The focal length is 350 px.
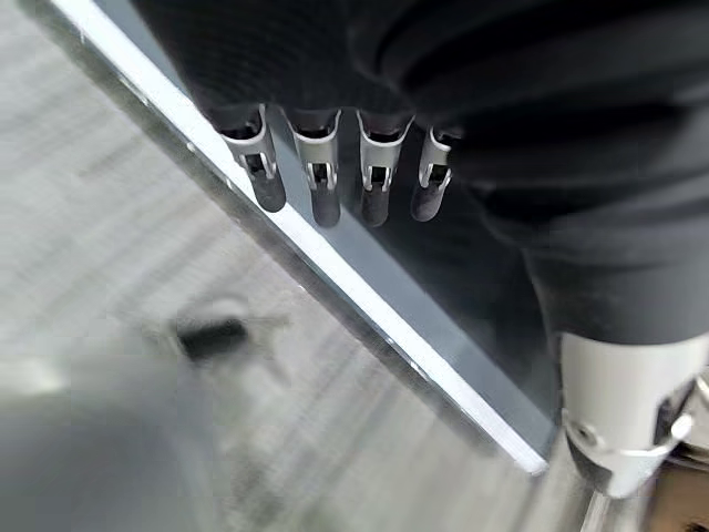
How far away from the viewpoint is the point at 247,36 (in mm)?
64

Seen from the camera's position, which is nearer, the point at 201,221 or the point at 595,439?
the point at 595,439

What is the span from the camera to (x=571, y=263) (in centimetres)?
5.9

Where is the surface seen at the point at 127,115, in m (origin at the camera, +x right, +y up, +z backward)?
(-0.361, 0.262, -0.535)

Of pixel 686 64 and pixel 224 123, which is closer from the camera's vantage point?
pixel 686 64

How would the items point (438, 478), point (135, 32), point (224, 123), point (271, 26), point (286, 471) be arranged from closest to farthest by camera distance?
point (271, 26) → point (224, 123) → point (135, 32) → point (286, 471) → point (438, 478)

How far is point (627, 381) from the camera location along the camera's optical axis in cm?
6.3

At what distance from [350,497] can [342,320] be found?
0.293 m

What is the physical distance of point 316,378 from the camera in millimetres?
591

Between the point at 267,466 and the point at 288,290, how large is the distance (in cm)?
27.7

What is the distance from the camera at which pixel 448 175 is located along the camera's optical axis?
0.158m

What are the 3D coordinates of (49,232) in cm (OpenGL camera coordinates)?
(-42.5, 7.3, -47.1)

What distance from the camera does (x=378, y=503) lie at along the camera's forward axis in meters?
0.596

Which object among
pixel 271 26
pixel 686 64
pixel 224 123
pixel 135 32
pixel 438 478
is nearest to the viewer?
pixel 686 64

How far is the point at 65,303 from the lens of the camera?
1.528 feet

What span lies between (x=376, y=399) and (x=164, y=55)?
0.600 meters

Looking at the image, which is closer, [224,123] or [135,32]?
[224,123]

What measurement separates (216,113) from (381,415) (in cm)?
60.7

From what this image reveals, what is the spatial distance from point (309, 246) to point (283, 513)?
411 mm

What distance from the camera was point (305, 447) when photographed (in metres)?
0.564

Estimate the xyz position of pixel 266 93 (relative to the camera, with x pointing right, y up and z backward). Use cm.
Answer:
(-2.1, 4.3, -7.7)

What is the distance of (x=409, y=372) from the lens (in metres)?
0.668

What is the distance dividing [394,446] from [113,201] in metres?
0.603
